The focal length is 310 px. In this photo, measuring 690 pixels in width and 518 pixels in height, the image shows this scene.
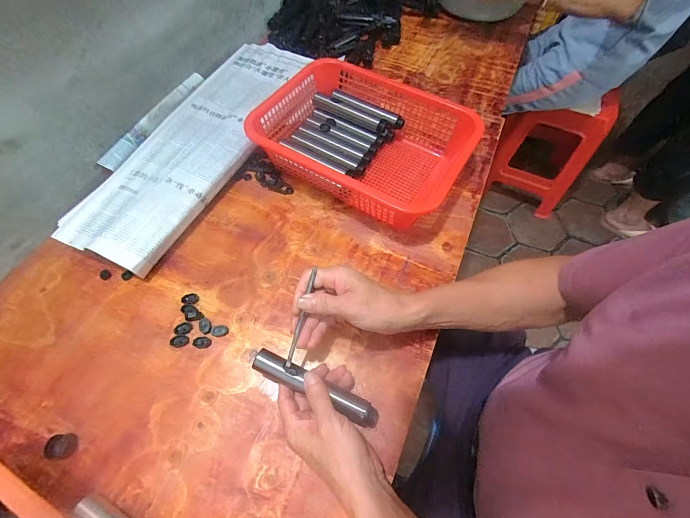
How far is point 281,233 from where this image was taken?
507 millimetres

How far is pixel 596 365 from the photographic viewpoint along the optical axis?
25.5 cm

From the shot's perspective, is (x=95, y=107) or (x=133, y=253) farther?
(x=95, y=107)

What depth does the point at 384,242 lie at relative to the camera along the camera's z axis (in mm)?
503

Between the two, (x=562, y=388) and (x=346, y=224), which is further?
(x=346, y=224)

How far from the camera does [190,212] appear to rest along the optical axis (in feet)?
1.57

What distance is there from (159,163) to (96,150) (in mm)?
103

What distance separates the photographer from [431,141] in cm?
58.5

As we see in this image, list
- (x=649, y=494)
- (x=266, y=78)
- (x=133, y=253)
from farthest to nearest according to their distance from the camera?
(x=266, y=78) > (x=133, y=253) > (x=649, y=494)

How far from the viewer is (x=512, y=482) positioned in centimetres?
29.5

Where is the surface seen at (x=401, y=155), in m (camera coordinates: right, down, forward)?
(0.106, -0.194, 0.588)

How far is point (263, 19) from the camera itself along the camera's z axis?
2.428 feet

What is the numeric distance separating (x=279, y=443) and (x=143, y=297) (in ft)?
0.91

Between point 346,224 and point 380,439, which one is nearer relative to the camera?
point 380,439

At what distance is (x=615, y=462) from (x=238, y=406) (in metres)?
0.36

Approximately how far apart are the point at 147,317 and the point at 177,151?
274mm

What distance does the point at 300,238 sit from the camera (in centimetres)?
50.4

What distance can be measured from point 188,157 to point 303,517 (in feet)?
1.71

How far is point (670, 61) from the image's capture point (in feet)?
3.23

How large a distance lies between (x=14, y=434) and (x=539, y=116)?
1.38 metres

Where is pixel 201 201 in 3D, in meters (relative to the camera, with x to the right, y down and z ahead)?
(-0.225, -0.090, 0.493)

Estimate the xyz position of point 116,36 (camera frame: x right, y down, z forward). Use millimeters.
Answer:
(-358, -349, 492)

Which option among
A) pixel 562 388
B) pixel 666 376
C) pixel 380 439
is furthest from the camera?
pixel 380 439
